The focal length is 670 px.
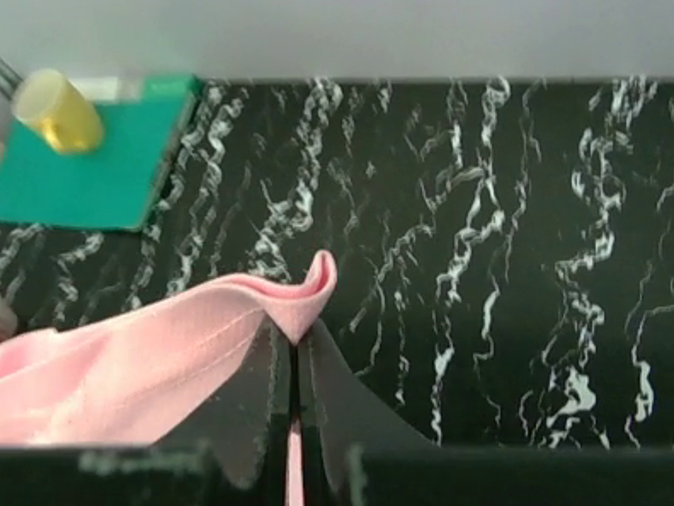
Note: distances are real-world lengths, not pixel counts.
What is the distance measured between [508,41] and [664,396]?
0.393 meters

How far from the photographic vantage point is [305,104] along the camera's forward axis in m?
0.850

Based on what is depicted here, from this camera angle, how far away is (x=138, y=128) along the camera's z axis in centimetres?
90.1

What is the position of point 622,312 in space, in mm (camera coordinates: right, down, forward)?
(264, 55, 631)

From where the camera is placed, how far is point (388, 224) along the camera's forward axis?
2.429 ft

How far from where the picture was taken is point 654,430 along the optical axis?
0.580 m

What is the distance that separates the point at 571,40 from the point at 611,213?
0.189 m

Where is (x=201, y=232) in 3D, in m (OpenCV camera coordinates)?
(-0.166, -0.025, 0.807)

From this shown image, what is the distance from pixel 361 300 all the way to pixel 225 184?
0.245m

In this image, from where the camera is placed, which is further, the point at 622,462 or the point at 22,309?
the point at 22,309

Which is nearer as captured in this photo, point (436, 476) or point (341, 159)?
point (436, 476)

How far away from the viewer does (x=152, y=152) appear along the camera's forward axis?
2.854ft

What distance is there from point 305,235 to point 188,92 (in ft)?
0.964

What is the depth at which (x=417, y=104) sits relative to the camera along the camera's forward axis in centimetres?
80.0

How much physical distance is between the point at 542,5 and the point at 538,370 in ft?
1.181

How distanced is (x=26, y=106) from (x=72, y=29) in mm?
122

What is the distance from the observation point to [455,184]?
0.738 m

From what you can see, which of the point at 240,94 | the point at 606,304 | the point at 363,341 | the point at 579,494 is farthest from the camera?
the point at 240,94

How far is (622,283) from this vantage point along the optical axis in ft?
2.108

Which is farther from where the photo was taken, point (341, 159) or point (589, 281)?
point (341, 159)

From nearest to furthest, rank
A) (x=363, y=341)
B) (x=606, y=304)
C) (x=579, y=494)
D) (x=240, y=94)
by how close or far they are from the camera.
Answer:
(x=579, y=494) → (x=606, y=304) → (x=363, y=341) → (x=240, y=94)

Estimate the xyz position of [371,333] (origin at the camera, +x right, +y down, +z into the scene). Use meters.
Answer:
(0.035, 0.082, 0.690)

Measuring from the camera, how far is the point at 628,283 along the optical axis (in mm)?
641
